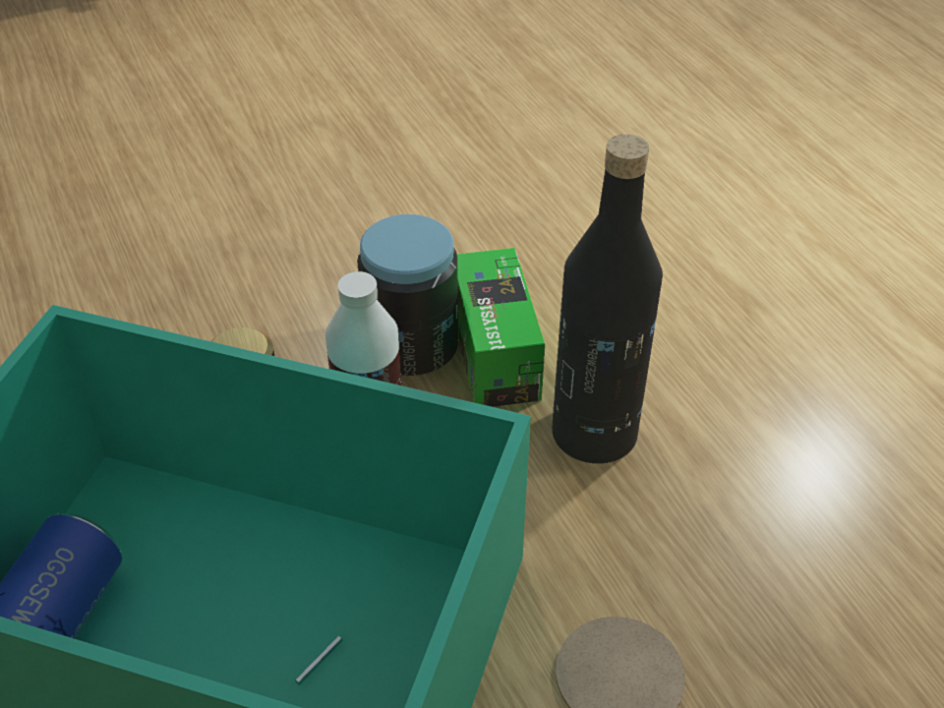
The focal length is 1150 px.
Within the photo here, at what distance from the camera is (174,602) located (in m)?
0.89

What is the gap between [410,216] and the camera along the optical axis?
1.03 m

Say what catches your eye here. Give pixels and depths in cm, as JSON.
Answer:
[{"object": "jar", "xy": [415, 286], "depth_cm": 98.8}, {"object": "box", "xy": [499, 329], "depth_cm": 100.5}]

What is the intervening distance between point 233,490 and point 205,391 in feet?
0.39

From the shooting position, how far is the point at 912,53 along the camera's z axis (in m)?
1.47

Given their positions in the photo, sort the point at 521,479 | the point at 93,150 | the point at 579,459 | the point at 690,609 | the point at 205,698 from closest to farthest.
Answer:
1. the point at 205,698
2. the point at 521,479
3. the point at 690,609
4. the point at 579,459
5. the point at 93,150

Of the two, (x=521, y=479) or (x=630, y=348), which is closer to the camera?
(x=521, y=479)

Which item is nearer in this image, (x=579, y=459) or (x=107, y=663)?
(x=107, y=663)

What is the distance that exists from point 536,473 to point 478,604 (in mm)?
238

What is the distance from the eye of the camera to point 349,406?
84.4cm

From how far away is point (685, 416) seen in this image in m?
1.03

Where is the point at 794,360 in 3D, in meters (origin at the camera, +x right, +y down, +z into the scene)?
(0.302, 0.006, 1.082)

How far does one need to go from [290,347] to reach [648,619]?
0.43 m

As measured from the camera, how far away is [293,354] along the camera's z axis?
3.566 ft

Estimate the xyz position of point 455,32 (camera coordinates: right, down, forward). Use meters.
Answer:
(-0.021, -0.420, 1.509)

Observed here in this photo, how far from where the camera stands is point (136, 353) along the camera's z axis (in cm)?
87.9

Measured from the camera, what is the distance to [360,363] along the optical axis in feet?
3.02

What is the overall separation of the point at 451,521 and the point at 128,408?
278mm
